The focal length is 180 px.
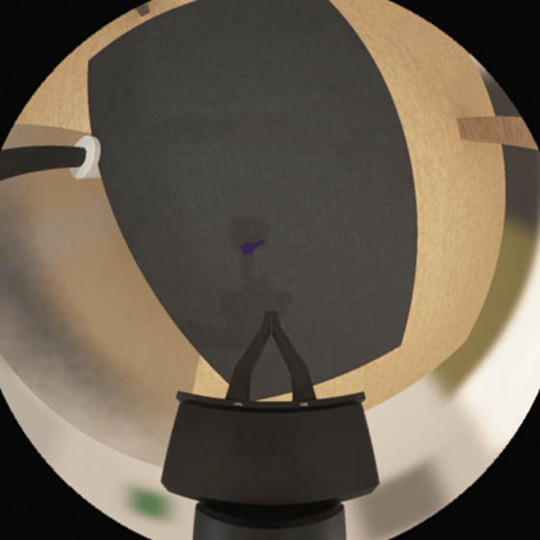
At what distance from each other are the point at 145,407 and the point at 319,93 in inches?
35.73

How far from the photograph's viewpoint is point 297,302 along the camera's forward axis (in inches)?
14.75

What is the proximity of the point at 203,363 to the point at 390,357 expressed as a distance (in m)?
2.225

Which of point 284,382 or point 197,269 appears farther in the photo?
point 284,382

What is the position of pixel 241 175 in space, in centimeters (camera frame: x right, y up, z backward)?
(-4.5, 15.0, -26.1)

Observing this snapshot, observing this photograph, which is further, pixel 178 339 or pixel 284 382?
pixel 178 339

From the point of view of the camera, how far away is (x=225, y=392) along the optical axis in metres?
1.704

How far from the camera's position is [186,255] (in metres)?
0.305

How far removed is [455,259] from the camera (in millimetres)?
1334

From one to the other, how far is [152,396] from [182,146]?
71.4 cm

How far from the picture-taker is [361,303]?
1.315 ft

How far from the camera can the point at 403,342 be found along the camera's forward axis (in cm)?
175.9

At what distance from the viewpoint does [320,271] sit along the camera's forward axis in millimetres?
350

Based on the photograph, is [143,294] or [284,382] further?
[143,294]

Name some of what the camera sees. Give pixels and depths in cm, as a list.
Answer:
- key [251, 247]: 31.1 cm

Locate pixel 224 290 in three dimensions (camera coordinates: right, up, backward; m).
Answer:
(-0.088, -0.040, -0.344)

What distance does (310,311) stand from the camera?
1.280ft

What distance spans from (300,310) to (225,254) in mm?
197
